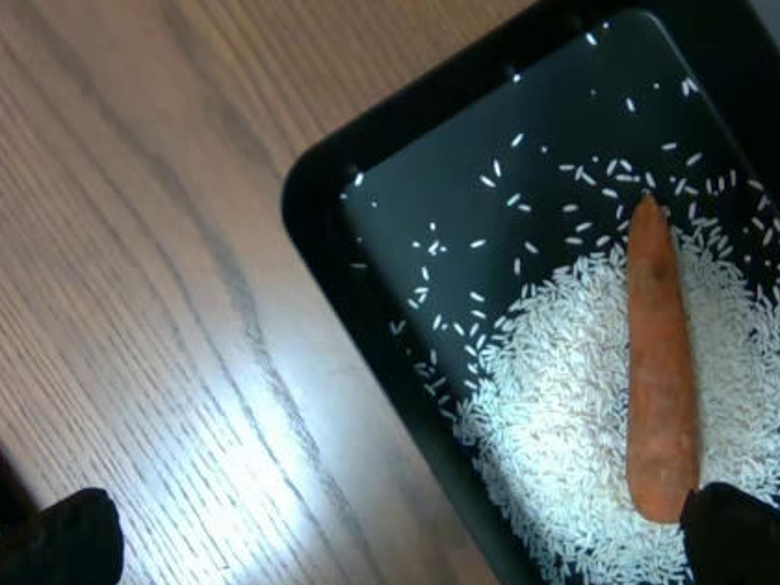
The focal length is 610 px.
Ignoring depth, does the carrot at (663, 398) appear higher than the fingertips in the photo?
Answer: yes
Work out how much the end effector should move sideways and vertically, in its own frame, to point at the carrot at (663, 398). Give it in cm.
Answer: right by 10.3 cm, down by 6.2 cm
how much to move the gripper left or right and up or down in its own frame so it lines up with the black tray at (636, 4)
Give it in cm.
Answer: right by 9.8 cm, up by 7.5 cm
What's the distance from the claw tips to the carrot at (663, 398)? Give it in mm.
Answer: about 172 mm
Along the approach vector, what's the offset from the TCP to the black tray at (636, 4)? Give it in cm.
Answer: about 20.6 cm
